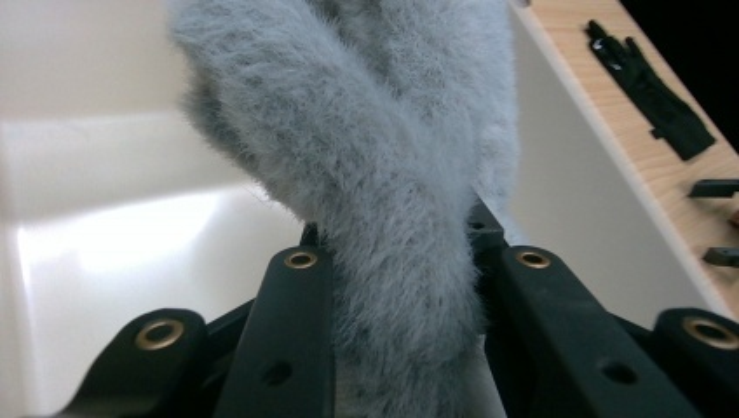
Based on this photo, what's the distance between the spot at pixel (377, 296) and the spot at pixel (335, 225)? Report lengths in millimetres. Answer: approx 18 millimeters
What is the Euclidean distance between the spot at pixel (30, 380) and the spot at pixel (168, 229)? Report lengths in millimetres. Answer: Looks like 83 millimeters.
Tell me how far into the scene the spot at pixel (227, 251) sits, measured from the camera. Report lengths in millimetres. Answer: Looks like 210 millimeters.
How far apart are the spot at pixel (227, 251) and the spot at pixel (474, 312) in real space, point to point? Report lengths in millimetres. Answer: 165 millimeters
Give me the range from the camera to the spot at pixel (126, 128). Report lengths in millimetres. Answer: Close to 219 millimeters.
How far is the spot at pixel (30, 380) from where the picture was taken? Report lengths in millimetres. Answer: Looks like 158 millimeters.
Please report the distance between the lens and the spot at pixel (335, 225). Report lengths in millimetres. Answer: Somewhere near 82 millimeters.
